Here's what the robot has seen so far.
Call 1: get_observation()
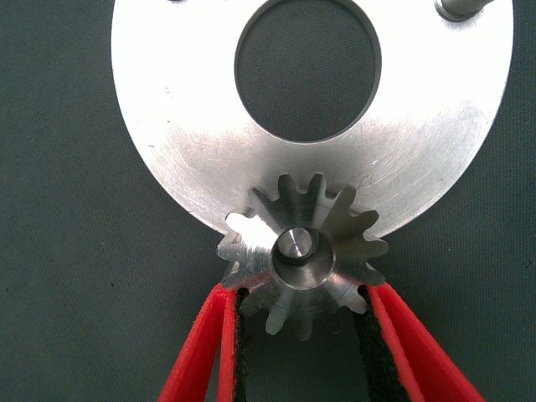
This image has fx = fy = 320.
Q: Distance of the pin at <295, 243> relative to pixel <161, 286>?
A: 80 mm
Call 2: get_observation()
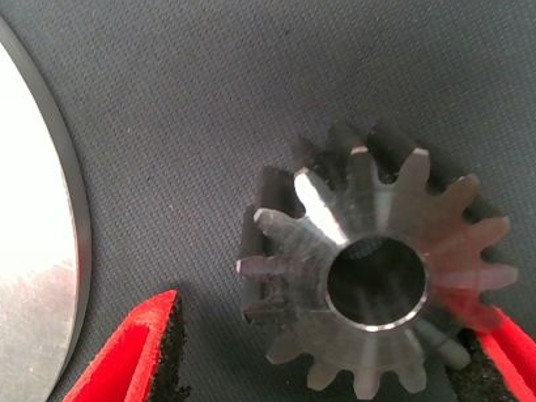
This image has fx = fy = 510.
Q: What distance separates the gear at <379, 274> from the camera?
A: 87 mm
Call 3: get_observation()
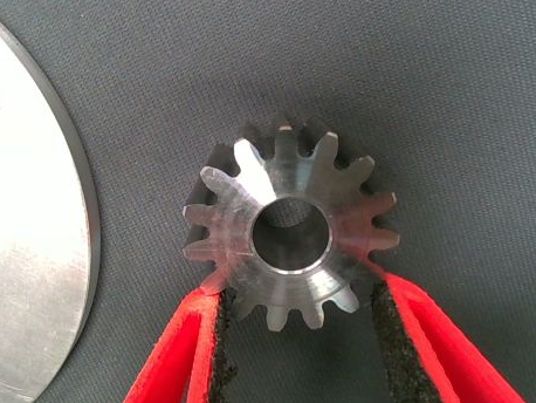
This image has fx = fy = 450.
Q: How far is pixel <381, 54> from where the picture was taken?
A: 101 mm
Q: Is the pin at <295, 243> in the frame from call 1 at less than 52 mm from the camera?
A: no
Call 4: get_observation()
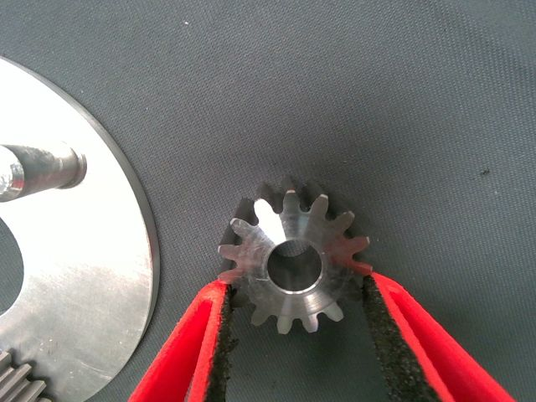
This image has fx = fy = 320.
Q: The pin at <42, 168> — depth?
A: 82 mm
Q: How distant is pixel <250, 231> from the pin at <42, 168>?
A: 56 mm
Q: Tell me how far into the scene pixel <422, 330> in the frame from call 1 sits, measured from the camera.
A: 69 mm
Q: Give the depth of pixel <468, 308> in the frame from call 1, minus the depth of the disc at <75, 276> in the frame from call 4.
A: 34 mm
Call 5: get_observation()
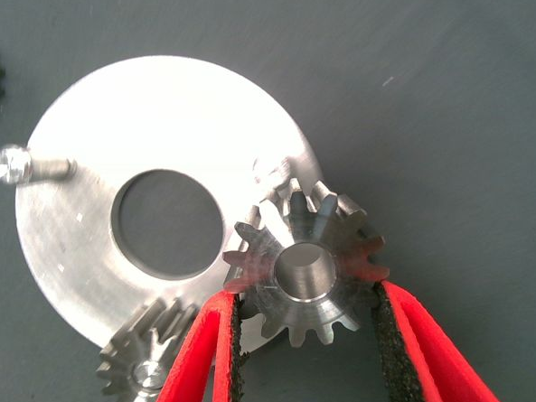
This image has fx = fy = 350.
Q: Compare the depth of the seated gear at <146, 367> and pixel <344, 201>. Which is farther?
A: the seated gear at <146, 367>
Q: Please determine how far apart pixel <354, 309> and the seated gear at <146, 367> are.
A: 90 mm
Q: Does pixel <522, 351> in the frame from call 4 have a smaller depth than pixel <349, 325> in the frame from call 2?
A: no
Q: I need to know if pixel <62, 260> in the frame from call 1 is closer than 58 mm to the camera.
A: no
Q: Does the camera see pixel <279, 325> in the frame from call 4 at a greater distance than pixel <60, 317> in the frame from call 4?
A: no
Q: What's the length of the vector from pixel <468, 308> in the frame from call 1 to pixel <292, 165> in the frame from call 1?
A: 101 mm
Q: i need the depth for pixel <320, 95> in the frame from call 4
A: 101 mm
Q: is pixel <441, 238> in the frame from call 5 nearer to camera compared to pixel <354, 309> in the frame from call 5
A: no
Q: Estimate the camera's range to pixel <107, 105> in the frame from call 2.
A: 92 mm
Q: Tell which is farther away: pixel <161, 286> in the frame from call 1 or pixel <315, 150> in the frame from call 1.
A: pixel <161, 286> in the frame from call 1
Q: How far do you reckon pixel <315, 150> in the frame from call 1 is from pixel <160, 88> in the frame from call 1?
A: 59 mm
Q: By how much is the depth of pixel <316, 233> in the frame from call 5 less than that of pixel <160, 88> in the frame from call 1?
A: 31 mm
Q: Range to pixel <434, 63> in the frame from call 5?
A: 137 mm
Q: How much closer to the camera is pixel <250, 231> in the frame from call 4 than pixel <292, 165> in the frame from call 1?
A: 35 mm
